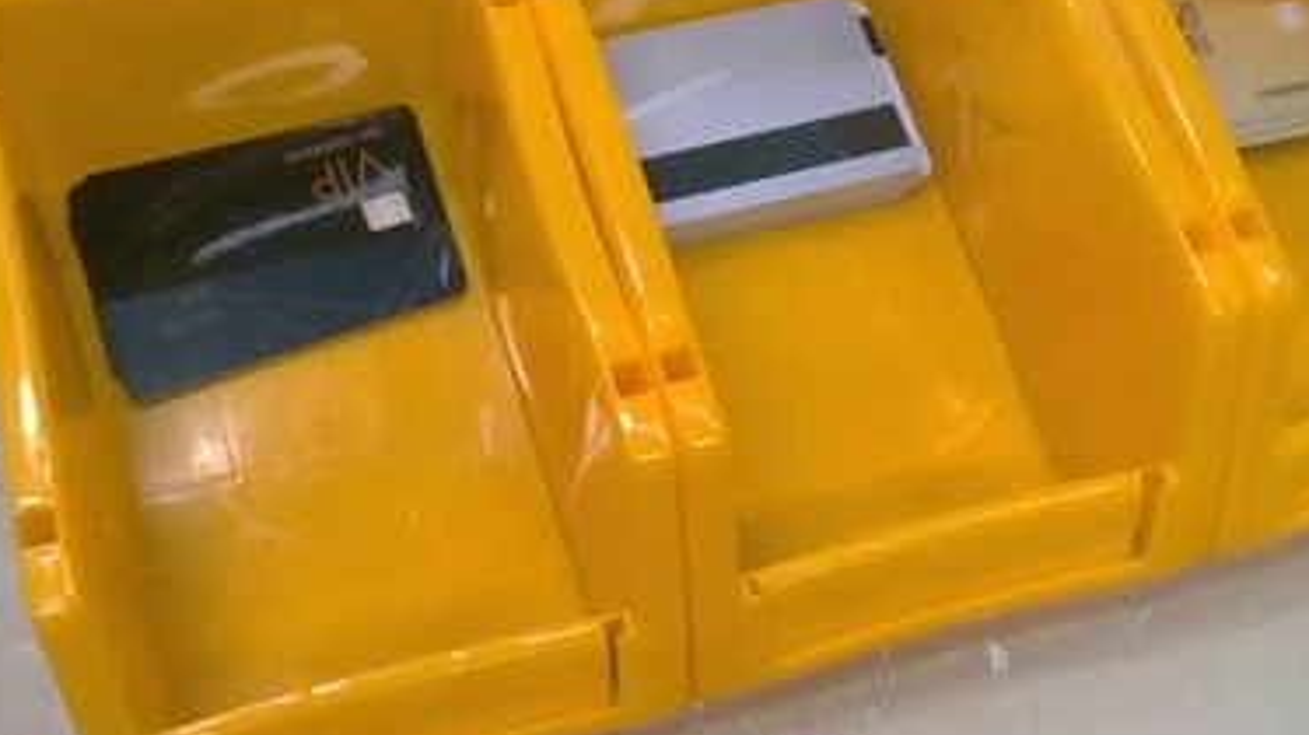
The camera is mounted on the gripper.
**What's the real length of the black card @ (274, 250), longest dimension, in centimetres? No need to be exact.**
9

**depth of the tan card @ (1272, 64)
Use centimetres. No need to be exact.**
39

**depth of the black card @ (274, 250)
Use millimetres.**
367

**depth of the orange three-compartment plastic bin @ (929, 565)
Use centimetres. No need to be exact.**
31

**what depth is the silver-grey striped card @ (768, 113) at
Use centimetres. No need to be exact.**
37

